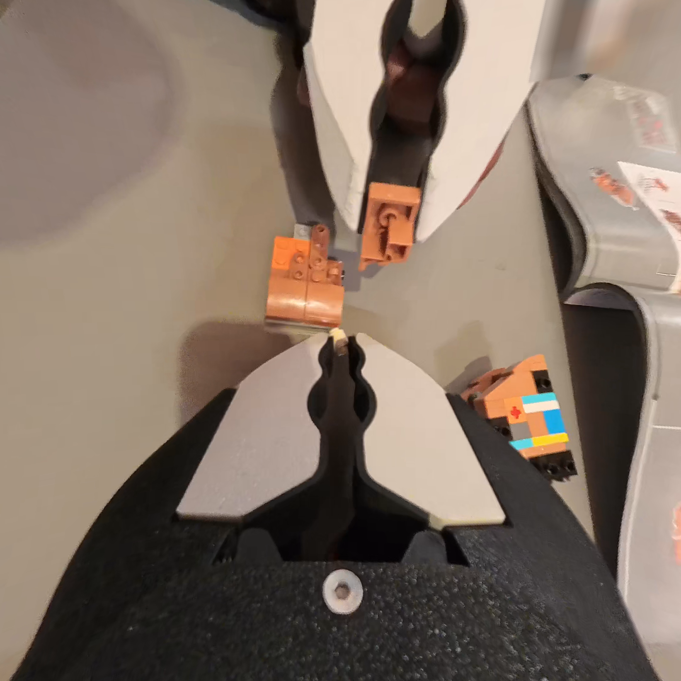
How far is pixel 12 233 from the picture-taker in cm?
14.3

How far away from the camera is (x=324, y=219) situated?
177mm

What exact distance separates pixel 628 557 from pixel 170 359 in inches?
8.51

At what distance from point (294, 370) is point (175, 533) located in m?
0.054

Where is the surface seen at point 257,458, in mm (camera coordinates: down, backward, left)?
(27, -74, 19)

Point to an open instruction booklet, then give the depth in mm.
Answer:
[677, 261], 189 mm

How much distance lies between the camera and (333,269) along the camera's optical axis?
0.154m

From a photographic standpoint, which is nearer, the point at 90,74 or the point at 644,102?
the point at 90,74

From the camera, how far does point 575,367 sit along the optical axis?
7.10 inches

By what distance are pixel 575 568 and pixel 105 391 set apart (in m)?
0.155

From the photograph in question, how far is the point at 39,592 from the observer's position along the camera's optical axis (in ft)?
0.354

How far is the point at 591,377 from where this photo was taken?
0.180 metres

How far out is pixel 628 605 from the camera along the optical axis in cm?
14.0

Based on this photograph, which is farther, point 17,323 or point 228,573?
point 17,323

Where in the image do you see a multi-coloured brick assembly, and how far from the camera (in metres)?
[526, 421], 0.127 metres

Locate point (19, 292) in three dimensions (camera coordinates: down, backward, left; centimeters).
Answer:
(-1.9, -13.6, 12.9)

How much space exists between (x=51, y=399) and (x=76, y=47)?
0.584ft

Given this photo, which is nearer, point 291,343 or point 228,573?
point 228,573

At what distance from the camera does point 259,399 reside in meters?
0.091
